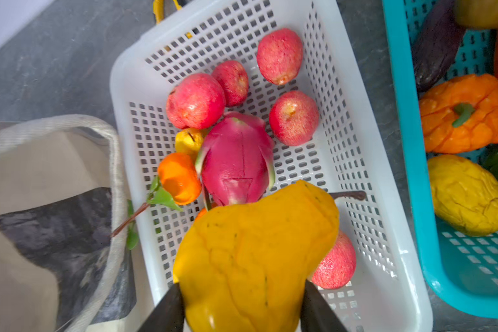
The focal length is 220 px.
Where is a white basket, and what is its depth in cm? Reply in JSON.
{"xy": [413, 304], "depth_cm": 16.7}
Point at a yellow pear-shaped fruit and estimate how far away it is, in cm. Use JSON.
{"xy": [250, 260], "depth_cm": 8.1}
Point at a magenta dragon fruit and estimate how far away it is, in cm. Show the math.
Location: (236, 159)
Edges: (197, 159), (273, 158)
Span in pixels = sqrt((273 - 197)^2 + (159 - 158)^2) = 76 px
True span ≈ 8.3 cm
Depth = focal length * true span / span in pixels = 220 * 8.3 / 76 = 24.0 cm
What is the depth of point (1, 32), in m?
0.546
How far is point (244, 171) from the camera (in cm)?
23.2
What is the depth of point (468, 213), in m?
0.195
